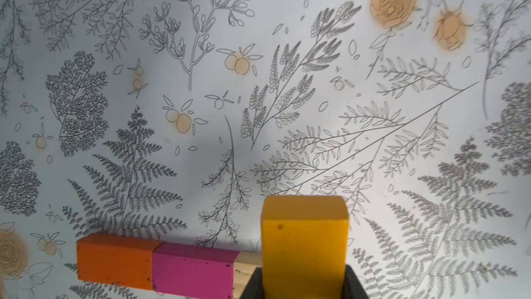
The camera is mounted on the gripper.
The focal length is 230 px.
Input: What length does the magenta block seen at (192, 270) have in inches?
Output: Maybe 2.3 inches.
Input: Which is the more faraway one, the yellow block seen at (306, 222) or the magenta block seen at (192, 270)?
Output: The magenta block lies farther out.
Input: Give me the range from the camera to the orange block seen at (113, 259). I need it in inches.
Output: About 6.4 inches from the camera.
